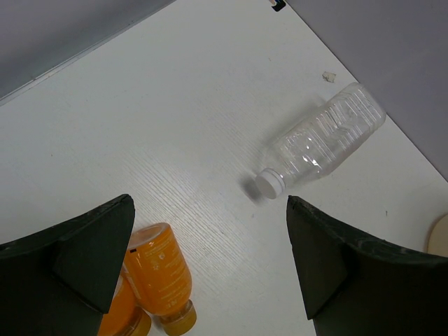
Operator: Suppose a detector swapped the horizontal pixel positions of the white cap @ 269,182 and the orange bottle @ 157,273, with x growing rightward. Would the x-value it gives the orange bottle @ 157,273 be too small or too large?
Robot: too large
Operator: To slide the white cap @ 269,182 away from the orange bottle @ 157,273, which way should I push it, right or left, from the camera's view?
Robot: right
